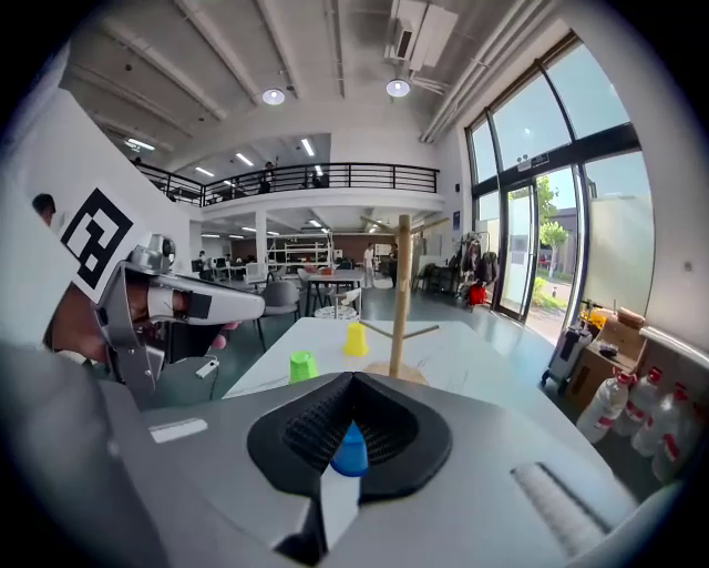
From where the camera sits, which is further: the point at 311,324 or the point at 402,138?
the point at 402,138

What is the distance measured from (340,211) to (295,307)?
4612 mm

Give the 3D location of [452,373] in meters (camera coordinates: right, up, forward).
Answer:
(0.245, -0.212, 0.359)

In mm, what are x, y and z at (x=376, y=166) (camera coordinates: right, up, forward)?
(632, 3598, 4299)

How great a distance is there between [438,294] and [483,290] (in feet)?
4.913

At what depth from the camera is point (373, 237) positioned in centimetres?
700.5

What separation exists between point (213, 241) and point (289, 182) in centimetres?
524.8

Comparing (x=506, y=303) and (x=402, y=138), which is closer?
(x=506, y=303)

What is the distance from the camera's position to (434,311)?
3113 mm

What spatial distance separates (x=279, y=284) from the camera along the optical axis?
5.205ft

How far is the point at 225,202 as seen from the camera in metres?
4.284

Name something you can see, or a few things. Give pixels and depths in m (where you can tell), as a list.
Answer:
- green cup (301, 365): 0.303 m
- blue cup (351, 452)

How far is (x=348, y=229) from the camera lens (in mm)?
6887

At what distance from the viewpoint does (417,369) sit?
37.4 centimetres

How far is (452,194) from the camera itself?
3697mm

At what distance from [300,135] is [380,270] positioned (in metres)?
5.641

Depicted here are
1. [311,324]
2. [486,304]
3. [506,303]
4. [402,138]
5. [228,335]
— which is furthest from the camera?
[402,138]

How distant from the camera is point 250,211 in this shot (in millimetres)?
4411
